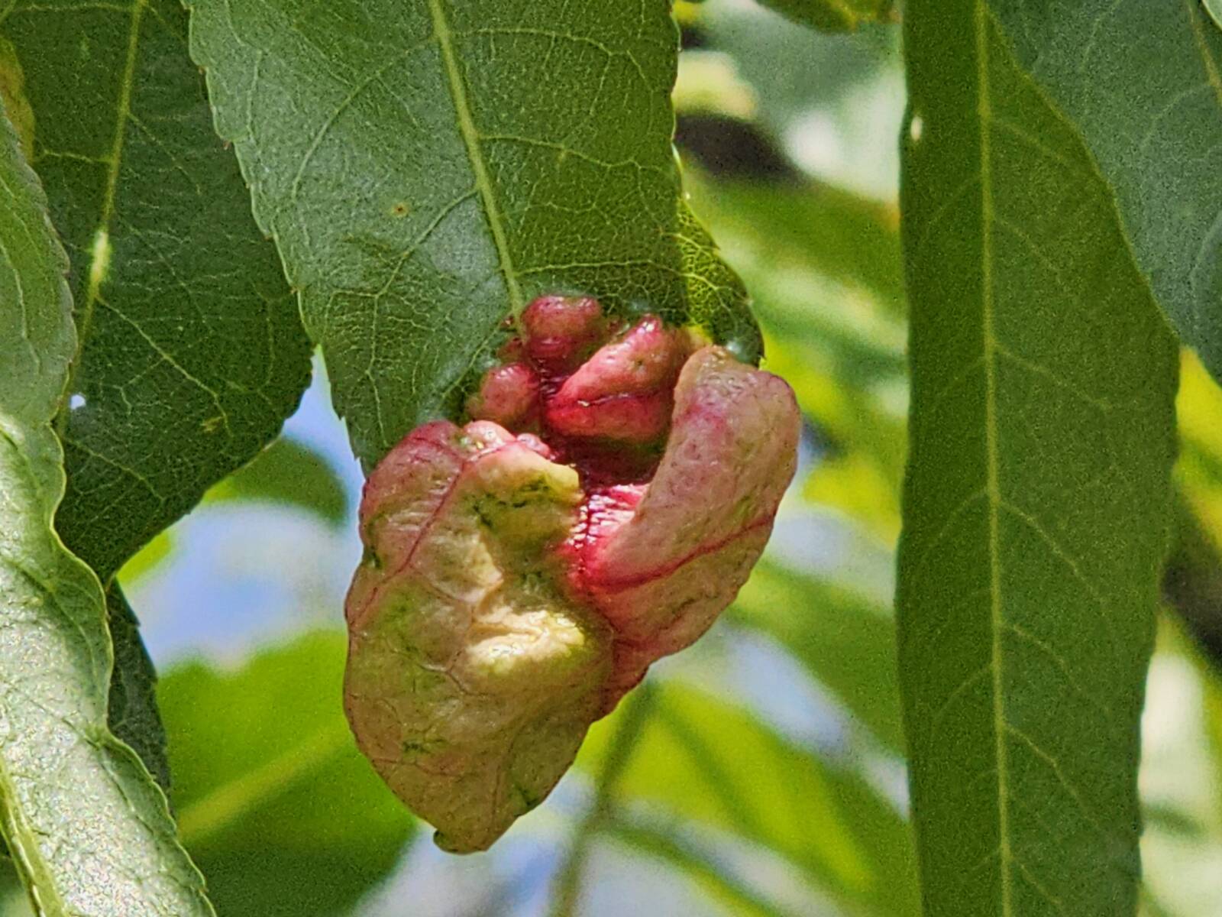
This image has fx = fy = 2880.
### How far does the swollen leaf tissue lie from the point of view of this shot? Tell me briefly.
About 8.6 inches from the camera.

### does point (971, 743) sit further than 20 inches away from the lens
No

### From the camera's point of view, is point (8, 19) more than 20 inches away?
No

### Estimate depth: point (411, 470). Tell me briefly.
About 8.5 inches from the camera.

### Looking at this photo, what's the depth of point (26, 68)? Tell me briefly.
I'd estimate 9.4 inches.

